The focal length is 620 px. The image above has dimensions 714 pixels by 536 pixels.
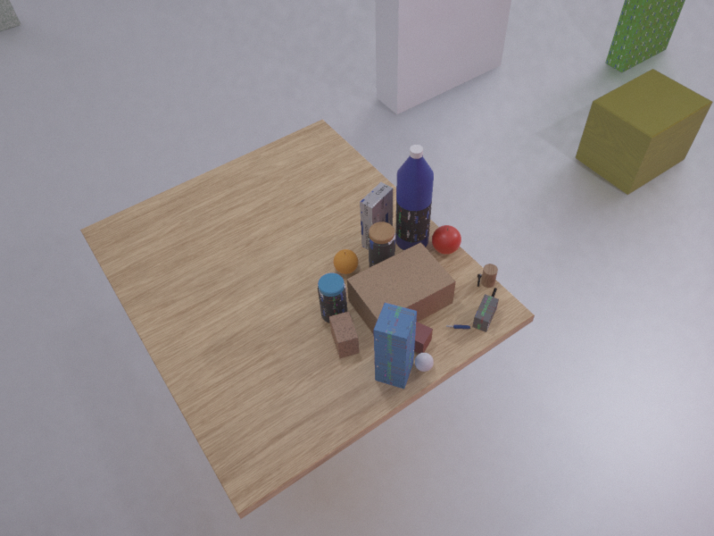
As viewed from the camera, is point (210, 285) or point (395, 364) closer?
point (395, 364)

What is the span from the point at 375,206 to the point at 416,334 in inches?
12.90

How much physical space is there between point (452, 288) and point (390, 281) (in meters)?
0.146

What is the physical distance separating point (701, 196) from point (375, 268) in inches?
72.06

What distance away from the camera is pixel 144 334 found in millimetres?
1481

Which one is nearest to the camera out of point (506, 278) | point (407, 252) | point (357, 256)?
point (407, 252)

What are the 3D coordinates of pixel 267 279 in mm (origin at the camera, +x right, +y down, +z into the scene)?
(-229, 29, 1573)

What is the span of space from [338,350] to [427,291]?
246mm

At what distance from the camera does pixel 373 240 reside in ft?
4.827

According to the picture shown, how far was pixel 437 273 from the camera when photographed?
4.762ft

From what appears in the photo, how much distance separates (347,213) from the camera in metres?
1.708

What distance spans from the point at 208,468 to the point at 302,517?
34.1cm

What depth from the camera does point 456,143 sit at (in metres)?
2.870

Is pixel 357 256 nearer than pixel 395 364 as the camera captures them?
No

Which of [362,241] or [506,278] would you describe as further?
[506,278]

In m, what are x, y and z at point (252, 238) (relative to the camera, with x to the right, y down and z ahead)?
(-0.283, -0.081, 1.663)

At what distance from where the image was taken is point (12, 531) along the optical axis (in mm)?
1841

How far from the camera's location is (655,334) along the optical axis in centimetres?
218.4

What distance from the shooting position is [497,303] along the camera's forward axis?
145.6cm

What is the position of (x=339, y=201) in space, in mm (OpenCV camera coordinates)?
(-49, -188, 1738)

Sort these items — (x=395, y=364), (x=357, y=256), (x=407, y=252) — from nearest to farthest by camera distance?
(x=395, y=364) → (x=407, y=252) → (x=357, y=256)

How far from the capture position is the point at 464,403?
2.046 metres

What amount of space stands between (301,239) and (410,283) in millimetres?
368
